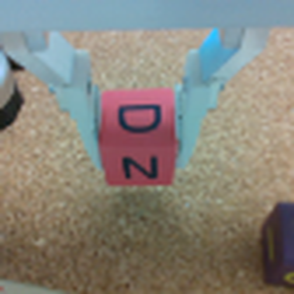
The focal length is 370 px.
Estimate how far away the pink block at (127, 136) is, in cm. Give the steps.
Actual size ≈ 3.3 cm
Edge pixels: (99, 136), (173, 136)
Size in pixels = 173 − 99 = 74 px
Depth = focal length × actual size / size in pixels = 370 × 3.3 / 74 = 16.5 cm
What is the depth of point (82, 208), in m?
0.231
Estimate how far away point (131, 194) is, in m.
0.238
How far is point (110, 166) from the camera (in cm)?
18.5
